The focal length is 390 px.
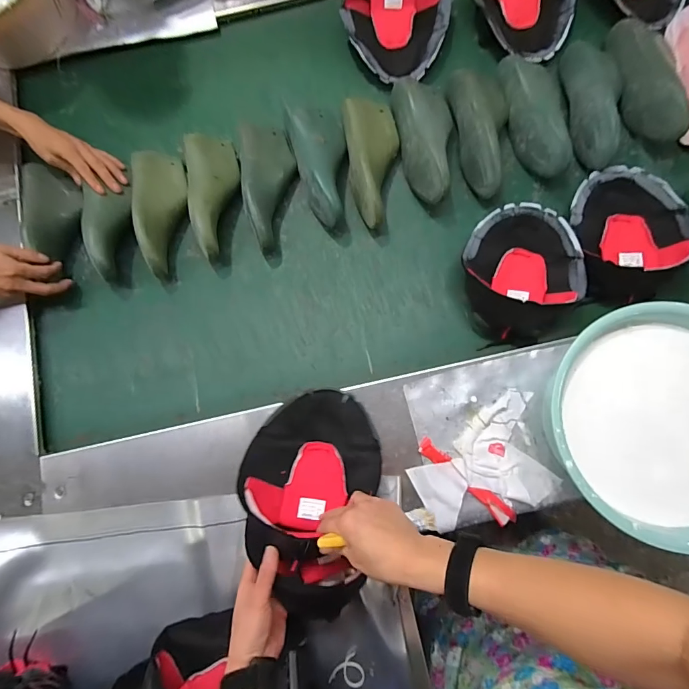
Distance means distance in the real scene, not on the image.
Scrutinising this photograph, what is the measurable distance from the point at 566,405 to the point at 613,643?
32.8 centimetres

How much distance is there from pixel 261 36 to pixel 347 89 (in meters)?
0.213

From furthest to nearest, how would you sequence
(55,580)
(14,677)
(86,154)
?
(86,154) > (55,580) > (14,677)

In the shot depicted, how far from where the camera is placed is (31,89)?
792 millimetres

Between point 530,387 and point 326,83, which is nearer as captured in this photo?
point 530,387

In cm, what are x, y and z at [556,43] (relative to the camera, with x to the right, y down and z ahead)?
(39.4, -55.7, 72.1)

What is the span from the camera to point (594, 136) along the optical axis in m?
0.661

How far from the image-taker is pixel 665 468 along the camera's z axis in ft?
1.723

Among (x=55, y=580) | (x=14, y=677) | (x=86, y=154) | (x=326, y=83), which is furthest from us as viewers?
(x=326, y=83)

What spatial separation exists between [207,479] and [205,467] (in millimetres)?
20

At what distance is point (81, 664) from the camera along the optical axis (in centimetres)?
55.9

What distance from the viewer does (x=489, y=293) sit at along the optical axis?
607 mm

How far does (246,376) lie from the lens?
670mm

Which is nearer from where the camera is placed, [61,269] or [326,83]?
[61,269]

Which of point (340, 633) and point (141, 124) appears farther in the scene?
point (141, 124)

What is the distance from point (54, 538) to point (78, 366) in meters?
0.274

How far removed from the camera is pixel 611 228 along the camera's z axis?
66.7 centimetres

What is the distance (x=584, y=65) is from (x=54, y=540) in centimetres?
118.5

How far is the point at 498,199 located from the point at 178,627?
83.1 centimetres

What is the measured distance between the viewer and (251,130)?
69.9 cm

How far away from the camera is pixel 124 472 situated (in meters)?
0.640

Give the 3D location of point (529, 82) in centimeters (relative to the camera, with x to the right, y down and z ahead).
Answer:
(31.8, -45.0, 66.9)

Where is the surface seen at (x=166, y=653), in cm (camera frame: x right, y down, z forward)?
(-22.2, 38.5, 48.5)
